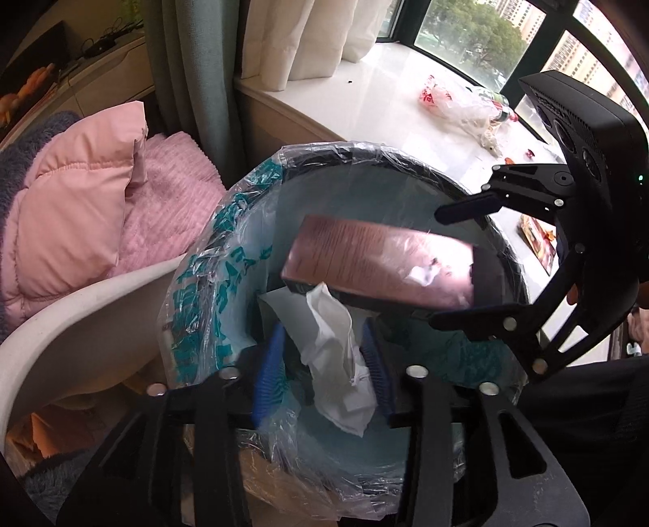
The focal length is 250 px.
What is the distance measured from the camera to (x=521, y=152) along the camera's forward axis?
0.48 metres

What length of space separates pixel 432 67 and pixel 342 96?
1.791ft

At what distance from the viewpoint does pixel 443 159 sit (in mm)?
364

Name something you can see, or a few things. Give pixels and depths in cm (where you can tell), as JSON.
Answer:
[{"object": "crumpled white tissue", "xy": [333, 353], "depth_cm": 9.6}, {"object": "pink jacket", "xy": [73, 211]}, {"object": "white chair", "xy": [81, 324]}, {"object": "pink carton", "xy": [377, 264], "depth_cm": 15.9}, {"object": "green curtain", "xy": [187, 81], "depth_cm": 27.2}, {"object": "teal-printed clear bag", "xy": [365, 156]}]

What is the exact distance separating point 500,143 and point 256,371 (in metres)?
0.70

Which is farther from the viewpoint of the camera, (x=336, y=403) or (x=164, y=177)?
(x=164, y=177)

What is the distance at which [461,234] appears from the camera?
0.672 ft

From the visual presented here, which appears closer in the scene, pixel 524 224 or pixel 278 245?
pixel 278 245

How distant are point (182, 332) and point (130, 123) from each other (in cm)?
17.2

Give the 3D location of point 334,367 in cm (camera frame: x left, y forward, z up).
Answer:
(-0.5, 9.7, -4.3)

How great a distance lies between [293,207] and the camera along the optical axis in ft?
0.66

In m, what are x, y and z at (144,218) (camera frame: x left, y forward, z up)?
(0.232, 0.260, 0.058)

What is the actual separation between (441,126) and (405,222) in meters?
0.34

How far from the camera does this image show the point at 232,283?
0.17 metres

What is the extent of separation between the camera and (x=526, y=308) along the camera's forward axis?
0.305 feet

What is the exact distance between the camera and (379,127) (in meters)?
0.36

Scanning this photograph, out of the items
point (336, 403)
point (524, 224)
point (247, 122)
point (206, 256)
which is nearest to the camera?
point (336, 403)

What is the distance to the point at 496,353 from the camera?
0.516ft
